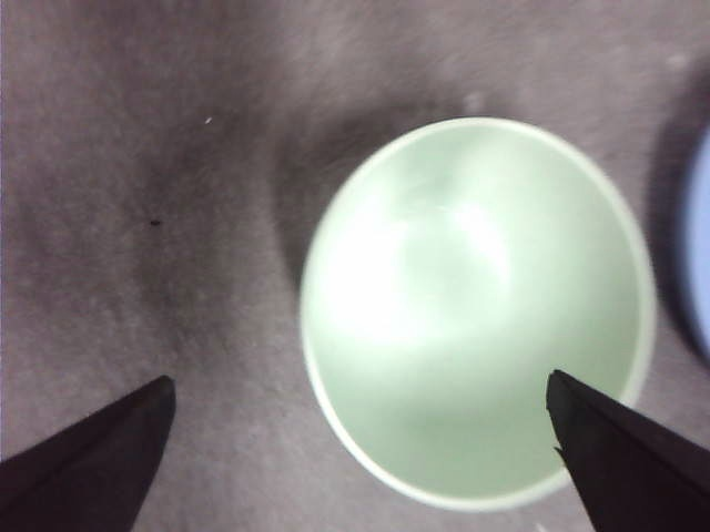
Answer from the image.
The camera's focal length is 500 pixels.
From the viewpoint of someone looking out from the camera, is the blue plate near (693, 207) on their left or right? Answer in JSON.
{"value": "right"}

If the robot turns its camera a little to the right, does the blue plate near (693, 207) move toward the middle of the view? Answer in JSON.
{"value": "yes"}

